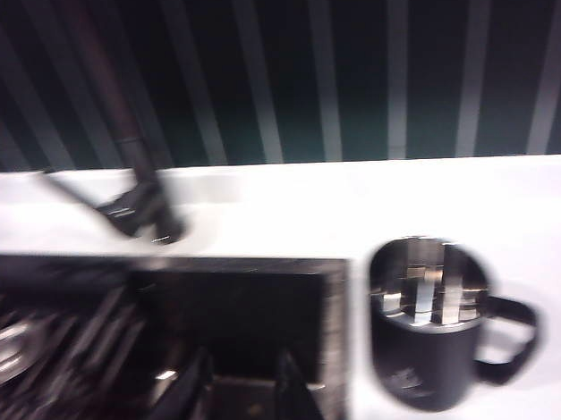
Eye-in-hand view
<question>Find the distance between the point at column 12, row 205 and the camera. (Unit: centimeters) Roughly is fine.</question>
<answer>The depth is 64 centimeters.</answer>
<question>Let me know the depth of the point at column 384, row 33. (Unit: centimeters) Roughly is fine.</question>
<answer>41 centimeters or so.</answer>
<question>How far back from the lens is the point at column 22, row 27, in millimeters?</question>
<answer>That's 462 millimeters.</answer>
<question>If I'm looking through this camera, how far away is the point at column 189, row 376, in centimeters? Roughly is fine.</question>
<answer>Maybe 9 centimeters.</answer>
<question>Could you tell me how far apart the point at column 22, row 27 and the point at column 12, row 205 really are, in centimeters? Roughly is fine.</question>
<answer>My estimate is 29 centimeters.</answer>
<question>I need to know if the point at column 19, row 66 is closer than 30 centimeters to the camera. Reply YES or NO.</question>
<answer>NO</answer>
